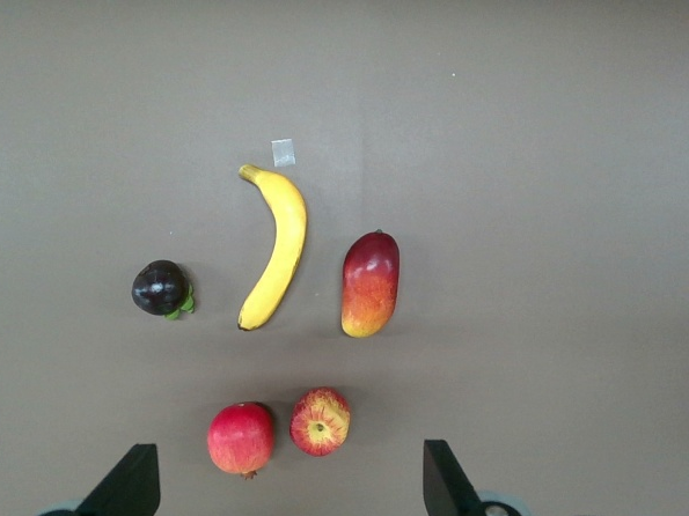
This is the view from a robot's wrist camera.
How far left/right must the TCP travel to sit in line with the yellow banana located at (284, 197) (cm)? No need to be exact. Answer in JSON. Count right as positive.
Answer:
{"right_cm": -3}
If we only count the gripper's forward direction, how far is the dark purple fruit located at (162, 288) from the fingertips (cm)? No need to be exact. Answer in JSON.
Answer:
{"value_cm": 33}
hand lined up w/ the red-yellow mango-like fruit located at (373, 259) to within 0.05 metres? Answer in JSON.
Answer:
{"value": false}
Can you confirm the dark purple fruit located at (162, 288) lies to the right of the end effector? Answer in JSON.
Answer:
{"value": false}
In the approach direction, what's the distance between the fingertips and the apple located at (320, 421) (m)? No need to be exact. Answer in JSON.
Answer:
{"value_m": 0.32}
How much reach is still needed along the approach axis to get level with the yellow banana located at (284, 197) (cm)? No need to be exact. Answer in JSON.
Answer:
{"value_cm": 35}
